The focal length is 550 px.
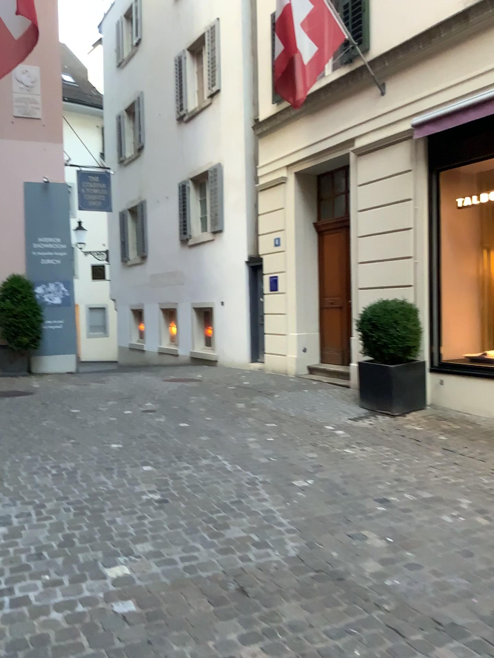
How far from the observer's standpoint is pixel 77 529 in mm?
3070

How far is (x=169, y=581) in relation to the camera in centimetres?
258

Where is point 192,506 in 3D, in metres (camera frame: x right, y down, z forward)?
(-0.34, 1.19, 3.52)

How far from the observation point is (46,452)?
4.61 metres

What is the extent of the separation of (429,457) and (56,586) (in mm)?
3513

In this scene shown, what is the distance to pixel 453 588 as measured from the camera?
263 centimetres

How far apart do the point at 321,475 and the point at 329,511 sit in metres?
0.74

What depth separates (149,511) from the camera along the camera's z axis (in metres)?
3.39

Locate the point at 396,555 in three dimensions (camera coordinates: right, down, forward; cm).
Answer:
(81, 126, 295)

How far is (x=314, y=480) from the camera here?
416cm

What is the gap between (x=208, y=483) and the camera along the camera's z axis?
3.98 meters

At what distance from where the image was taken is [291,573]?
2.70 m

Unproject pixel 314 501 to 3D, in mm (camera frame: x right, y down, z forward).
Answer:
(461, 1218, 3721)

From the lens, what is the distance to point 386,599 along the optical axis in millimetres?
2504
